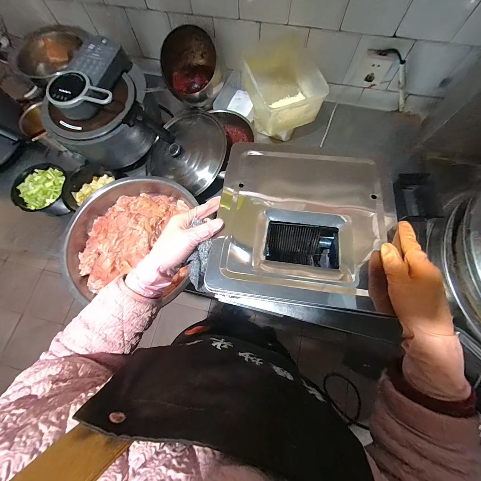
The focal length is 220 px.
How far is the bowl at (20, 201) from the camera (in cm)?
70.5
